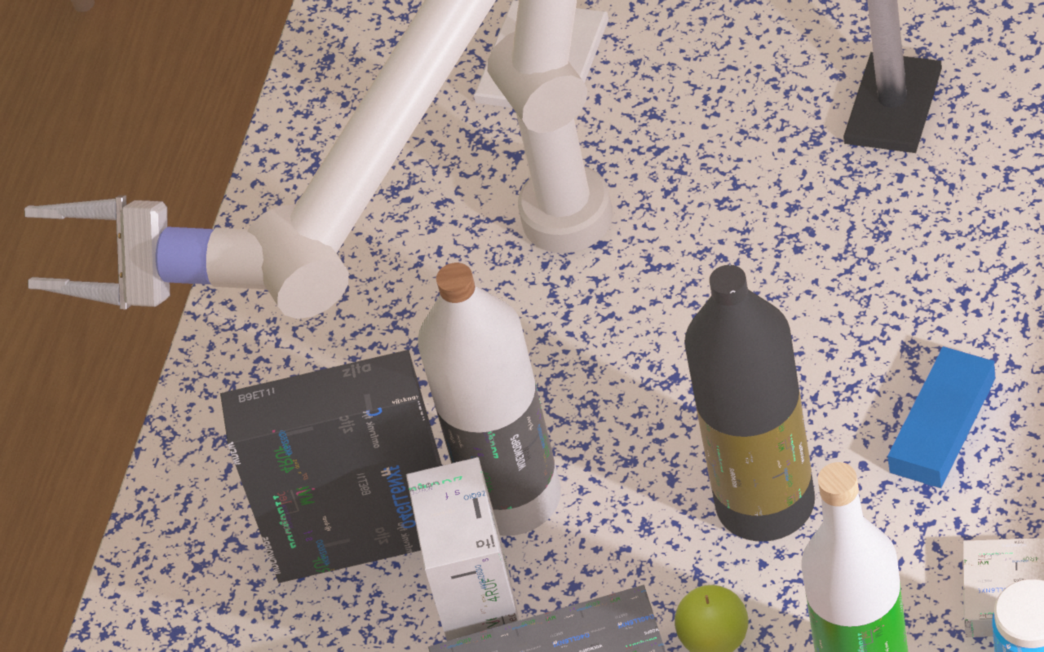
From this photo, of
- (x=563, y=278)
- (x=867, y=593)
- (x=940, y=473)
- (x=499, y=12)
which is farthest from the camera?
(x=499, y=12)

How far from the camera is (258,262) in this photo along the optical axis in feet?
9.718

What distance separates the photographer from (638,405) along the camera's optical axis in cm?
320.4

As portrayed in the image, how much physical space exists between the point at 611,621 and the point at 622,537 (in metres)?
0.154

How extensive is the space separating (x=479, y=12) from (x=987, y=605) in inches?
25.66

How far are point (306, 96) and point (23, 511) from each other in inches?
35.37

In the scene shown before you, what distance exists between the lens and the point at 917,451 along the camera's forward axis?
309.5cm

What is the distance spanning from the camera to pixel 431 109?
3.461 meters

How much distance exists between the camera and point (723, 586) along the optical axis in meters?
3.071

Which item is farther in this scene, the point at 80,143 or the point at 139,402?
the point at 80,143

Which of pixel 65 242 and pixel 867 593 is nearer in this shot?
pixel 867 593

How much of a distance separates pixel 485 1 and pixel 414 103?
0.342 ft

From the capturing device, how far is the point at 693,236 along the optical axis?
331.4cm

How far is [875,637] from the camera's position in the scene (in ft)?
9.406

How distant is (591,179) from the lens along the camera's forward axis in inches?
131.08

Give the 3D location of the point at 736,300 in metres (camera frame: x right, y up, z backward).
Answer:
(0.172, 0.021, -2.877)

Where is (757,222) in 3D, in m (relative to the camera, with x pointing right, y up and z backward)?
(0.218, 0.096, -3.313)
